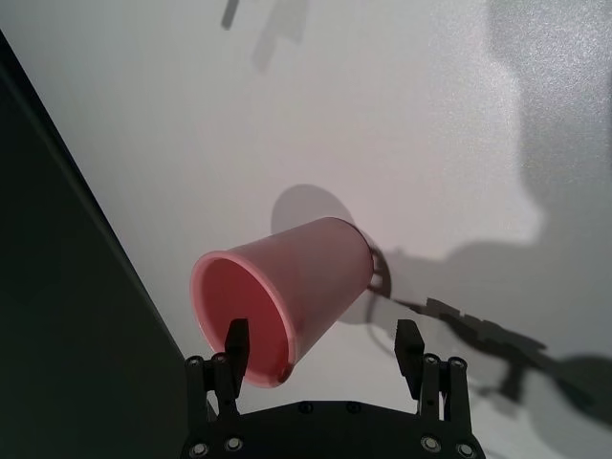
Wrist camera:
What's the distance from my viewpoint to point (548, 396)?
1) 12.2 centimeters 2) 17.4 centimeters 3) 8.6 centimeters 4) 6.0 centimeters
2)
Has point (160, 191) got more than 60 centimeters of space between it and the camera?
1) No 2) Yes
1)
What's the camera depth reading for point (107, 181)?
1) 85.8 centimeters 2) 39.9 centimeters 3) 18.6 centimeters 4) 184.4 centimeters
2)
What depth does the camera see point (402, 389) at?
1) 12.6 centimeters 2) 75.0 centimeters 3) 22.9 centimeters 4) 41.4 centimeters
3)
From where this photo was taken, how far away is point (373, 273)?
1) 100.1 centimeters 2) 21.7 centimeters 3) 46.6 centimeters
2)
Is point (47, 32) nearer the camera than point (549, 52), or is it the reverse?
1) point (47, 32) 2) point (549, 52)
2)
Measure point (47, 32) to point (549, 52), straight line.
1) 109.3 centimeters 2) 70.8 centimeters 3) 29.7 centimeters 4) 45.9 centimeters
4)
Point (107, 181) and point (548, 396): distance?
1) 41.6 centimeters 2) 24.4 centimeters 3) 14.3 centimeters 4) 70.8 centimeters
1)
